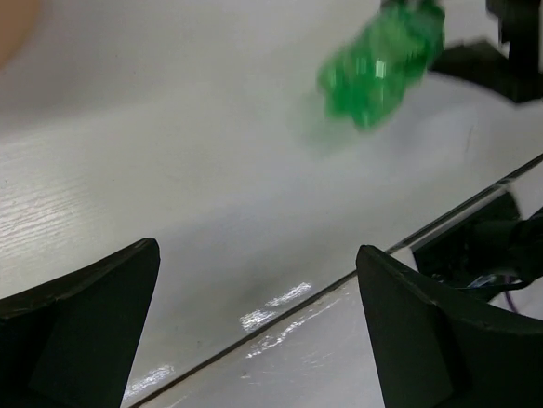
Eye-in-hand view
Q: What's the camera depth reading for the surface at (208,310)?
a. 30 centimetres
b. 64 centimetres
c. 135 centimetres
A: a. 30 centimetres
Q: Straight-line distance, the surface at (6,293) to the surface at (434,88)?
a. 34 centimetres
b. 48 centimetres
A: b. 48 centimetres
Q: Is the surface at (165,287) less than 10 centimetres away from where the picture was taken?
a. Yes
b. No
A: b. No
Q: What's the depth of the surface at (6,293) in this frame?
a. 24 centimetres
b. 53 centimetres
A: a. 24 centimetres
Q: depth from camera for the surface at (270,252)
a. 33 centimetres
b. 156 centimetres
c. 338 centimetres
d. 72 centimetres
A: a. 33 centimetres
Q: Identify whichever of the surface at (9,11) and the surface at (268,35) lies farther from the camera.
a. the surface at (268,35)
b. the surface at (9,11)
A: a. the surface at (268,35)
Q: Can you tell how far the surface at (434,88) is from the camera?
a. 45 centimetres
b. 21 centimetres
A: a. 45 centimetres
